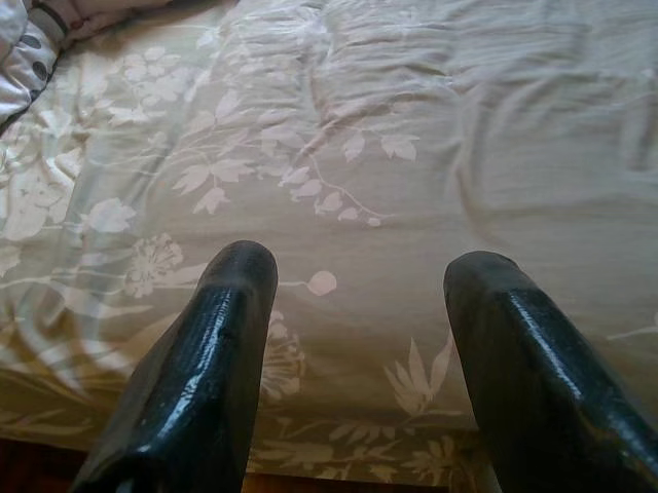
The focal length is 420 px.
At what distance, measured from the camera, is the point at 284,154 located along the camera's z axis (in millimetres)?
389

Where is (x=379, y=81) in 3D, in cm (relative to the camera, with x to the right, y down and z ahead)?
(5.3, -17.4, 42.9)

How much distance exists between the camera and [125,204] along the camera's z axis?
15.00 inches

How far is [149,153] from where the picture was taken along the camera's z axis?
41.7 centimetres

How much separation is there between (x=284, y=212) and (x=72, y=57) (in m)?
0.419

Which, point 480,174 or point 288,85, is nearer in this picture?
point 480,174

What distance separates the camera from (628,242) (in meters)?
0.288

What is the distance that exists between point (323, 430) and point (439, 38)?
1.393 feet

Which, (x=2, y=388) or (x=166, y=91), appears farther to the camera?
(x=166, y=91)

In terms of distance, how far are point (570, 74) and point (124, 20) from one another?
0.573m

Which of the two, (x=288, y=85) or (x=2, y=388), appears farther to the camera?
(x=288, y=85)

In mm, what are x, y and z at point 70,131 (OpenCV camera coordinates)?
(-286, -128, 453)

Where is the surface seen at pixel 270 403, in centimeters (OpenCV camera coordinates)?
(-4.3, 11.5, 30.3)

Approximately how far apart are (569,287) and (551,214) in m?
0.062

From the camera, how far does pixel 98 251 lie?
355mm

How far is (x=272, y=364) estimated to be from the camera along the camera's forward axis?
0.297 m

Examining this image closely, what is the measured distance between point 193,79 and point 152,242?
9.17 inches

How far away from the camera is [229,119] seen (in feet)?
1.410

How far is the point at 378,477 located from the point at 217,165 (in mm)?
340

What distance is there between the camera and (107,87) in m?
0.493

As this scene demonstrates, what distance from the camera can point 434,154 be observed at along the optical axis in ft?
1.182
